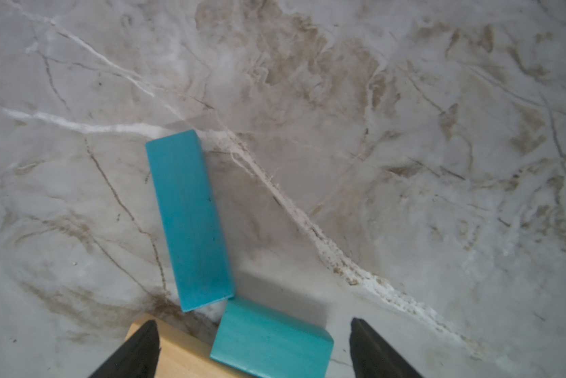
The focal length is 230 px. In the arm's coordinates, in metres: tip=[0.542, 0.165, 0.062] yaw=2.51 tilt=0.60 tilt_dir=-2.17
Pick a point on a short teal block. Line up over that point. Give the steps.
Short teal block: at (272, 352)
Spot straight below the gripper: (258, 311)
Offset right in the picture ≈ 0.007 m
Offset up in the picture ≈ -0.018 m
Picture right, in the arm's axes = (cos(yaw), sin(yaw)) = (cos(2.51), sin(2.51)) = (-0.807, 0.590)
Picture up, in the arm's axes = (-sin(yaw), cos(yaw)) = (-0.590, -0.807)
Move = offset right · picture right + offset up · picture up = 0.007 · (-0.807, 0.590) + (-0.018) · (-0.590, -0.807) = (0.005, 0.019) m
Goal = tip + move = (0.542, 0.165) + (0.005, 0.019) = (0.547, 0.184) m
Distance to move = √(0.005² + 0.019²) = 0.01965 m
Lined up before the move (within 0.02 m)? 0.01965 < 0.02, so yes
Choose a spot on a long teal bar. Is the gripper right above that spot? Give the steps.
Long teal bar: at (188, 222)
Spot straight below the gripper: (258, 311)
Offset right in the picture ≈ -0.038 m
Offset up in the picture ≈ 0.044 m
Picture right, in the arm's axes = (cos(yaw), sin(yaw)) = (cos(2.51), sin(2.51)) = (-0.807, 0.590)
Picture up, in the arm's axes = (-sin(yaw), cos(yaw)) = (-0.590, -0.807)
Move = offset right · picture right + offset up · picture up = -0.038 · (-0.807, 0.590) + 0.044 · (-0.590, -0.807) = (0.005, -0.058) m
Goal = tip + move = (0.542, 0.165) + (0.005, -0.058) = (0.547, 0.107) m
Distance to move = √(0.005² + (-0.058)²) = 0.058 m
Lined up (within 0.02 m)? 0.058 ≥ 0.02, so no
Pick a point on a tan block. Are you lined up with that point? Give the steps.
Tan block: at (188, 370)
Spot straight below the gripper: (258, 311)
Offset right in the picture ≈ -0.036 m
Offset up in the picture ≈ -0.027 m
Picture right, in the arm's axes = (cos(yaw), sin(yaw)) = (cos(2.51), sin(2.51)) = (-0.807, 0.590)
Picture up, in the arm's axes = (-sin(yaw), cos(yaw)) = (-0.590, -0.807)
Move = offset right · picture right + offset up · picture up = -0.036 · (-0.807, 0.590) + (-0.027) · (-0.590, -0.807) = (0.045, 0.001) m
Goal = tip + move = (0.542, 0.165) + (0.045, 0.001) = (0.587, 0.166) m
Distance to move = √(0.045² + 0.001²) = 0.045 m
Lined up (within 0.02 m)? 0.045 ≥ 0.02, so no
